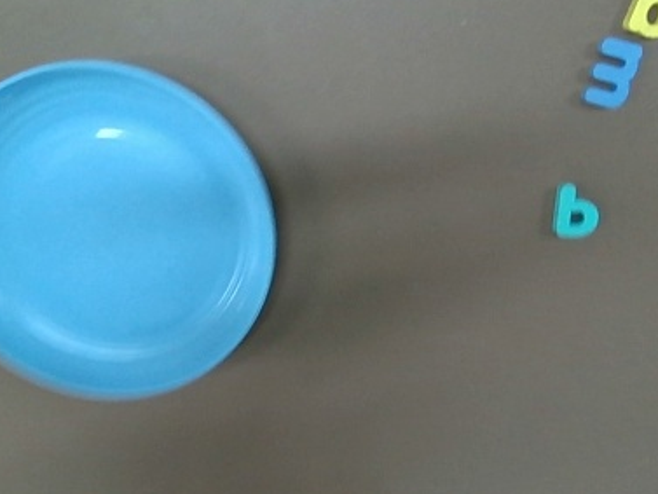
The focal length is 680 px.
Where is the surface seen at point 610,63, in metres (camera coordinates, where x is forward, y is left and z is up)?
(0.394, -0.161, 0.105)

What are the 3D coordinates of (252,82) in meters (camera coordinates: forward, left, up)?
(0.387, 0.044, 0.093)

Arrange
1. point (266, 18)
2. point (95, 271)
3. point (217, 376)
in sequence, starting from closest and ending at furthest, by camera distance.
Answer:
1. point (266, 18)
2. point (95, 271)
3. point (217, 376)

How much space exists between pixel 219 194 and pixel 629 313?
27.0 cm

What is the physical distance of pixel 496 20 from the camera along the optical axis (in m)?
0.385

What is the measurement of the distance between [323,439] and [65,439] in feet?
0.565

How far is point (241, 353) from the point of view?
430 mm

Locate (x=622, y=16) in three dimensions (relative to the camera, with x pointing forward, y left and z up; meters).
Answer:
(0.388, -0.165, 0.129)

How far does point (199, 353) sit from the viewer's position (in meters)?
0.410

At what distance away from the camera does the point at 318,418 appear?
445mm

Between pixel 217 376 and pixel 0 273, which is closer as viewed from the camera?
pixel 0 273

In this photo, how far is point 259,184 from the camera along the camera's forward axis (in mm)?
378

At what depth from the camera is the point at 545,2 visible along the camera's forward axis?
1.259ft

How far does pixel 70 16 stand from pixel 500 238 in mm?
279

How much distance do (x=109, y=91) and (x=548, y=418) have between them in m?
0.345

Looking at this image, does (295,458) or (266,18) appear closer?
(266,18)

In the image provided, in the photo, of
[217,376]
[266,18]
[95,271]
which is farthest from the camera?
[217,376]

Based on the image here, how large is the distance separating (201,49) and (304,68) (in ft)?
0.192

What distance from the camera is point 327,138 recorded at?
1.303 feet

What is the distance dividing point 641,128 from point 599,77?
4.3 cm

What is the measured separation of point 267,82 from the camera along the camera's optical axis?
0.387 meters

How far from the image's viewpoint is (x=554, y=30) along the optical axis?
15.27 inches

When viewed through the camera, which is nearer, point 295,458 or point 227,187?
point 227,187
